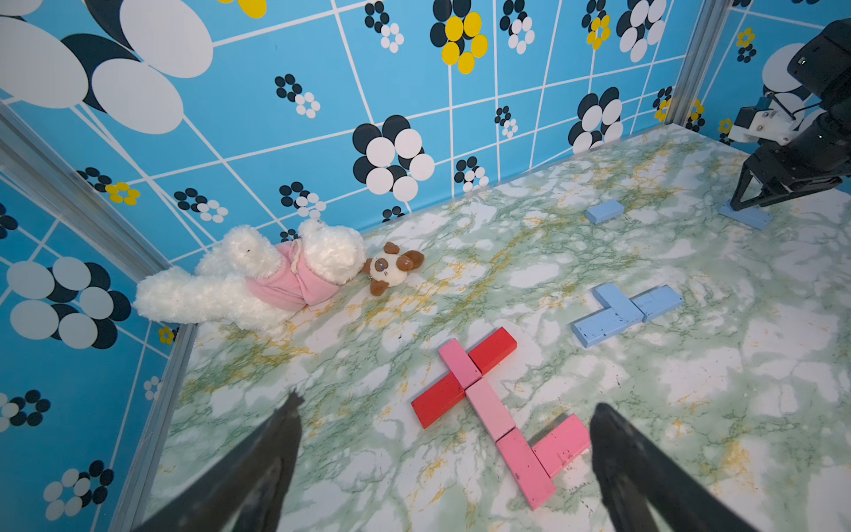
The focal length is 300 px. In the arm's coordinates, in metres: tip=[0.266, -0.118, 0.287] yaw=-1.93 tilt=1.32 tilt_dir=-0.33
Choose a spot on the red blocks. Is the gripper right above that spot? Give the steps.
Red blocks: pixel (493, 351)
Where the gripper would land: below the image
Error right in the image: about 0.038 m
Error up in the image: about 0.175 m
Image right, in the arm's axes = (cos(yaw), sin(yaw)) = (cos(-1.93), sin(-1.93)) = (-0.352, -0.936)
Image up, in the arm's axes = (-sin(yaw), cos(yaw)) = (0.936, -0.352)
Move = error right * image right + error up * image up = 0.038 * (-0.352, -0.936) + 0.175 * (0.936, -0.352) = (0.150, -0.097) m
Target = tip + move = (0.266, -0.118) + (0.150, -0.097) = (0.416, -0.215) m
Distance to move = sqrt(0.150^2 + (-0.097)^2) = 0.179 m
Lined up (within 0.02 m)? 0.179 >= 0.02, so no
